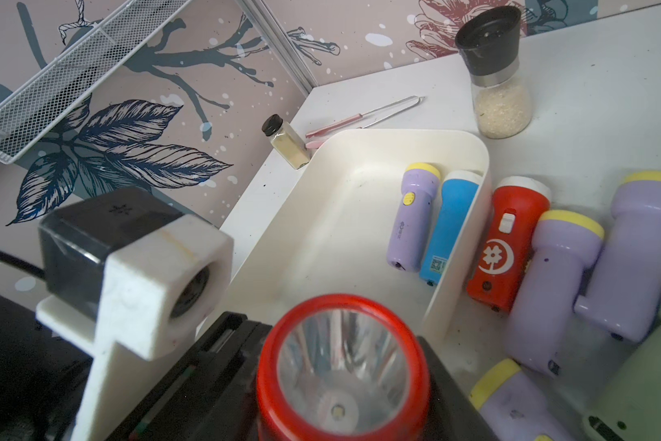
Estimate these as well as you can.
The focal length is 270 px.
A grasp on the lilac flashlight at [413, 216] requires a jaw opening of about 4 cm.
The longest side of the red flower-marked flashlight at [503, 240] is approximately 12 cm.
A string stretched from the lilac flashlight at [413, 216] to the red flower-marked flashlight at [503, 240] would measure 9 cm.
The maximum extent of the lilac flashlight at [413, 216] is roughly 12 cm.
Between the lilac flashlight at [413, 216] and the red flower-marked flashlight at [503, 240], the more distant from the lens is the lilac flashlight.
